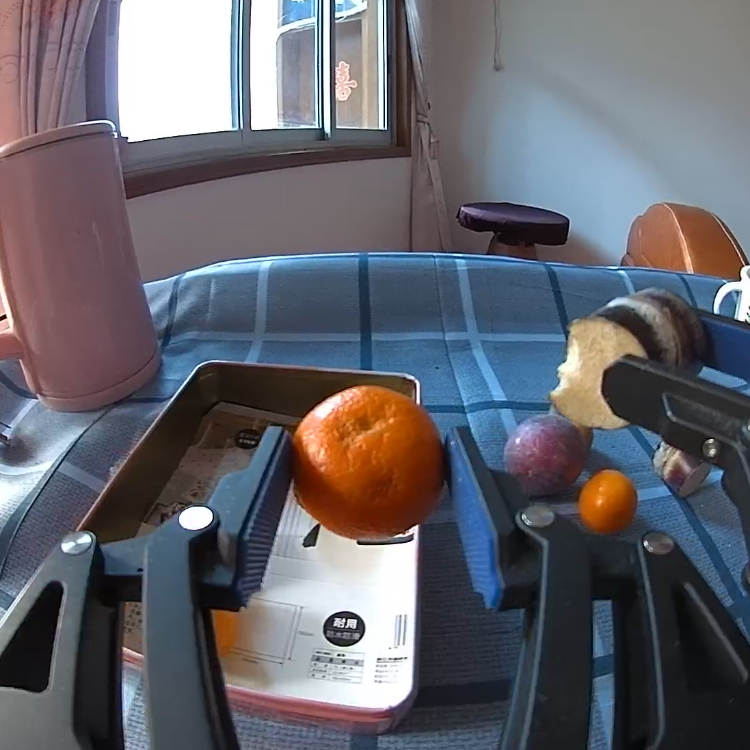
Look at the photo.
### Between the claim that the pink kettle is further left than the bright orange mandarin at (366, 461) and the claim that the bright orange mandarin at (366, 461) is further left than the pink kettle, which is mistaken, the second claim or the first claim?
The second claim

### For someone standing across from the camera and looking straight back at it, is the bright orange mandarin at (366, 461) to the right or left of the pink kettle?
Left

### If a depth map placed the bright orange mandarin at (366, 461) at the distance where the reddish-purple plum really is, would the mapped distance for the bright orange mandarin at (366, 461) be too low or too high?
Too high

